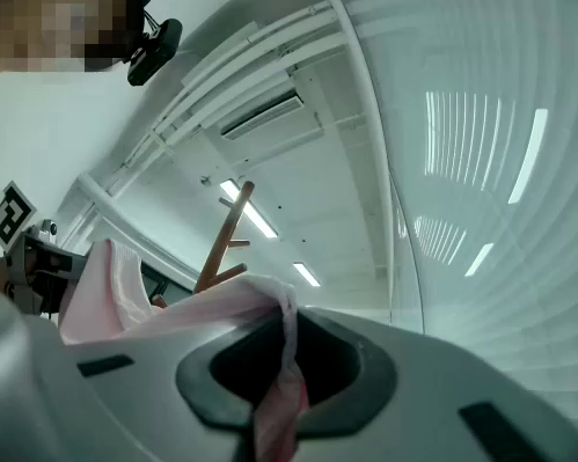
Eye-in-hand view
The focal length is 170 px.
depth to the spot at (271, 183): 2.54 m
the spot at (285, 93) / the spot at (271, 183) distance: 1.47 m
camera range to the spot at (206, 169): 2.41 m
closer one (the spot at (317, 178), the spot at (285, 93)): The spot at (285, 93)
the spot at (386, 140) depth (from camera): 0.84 m
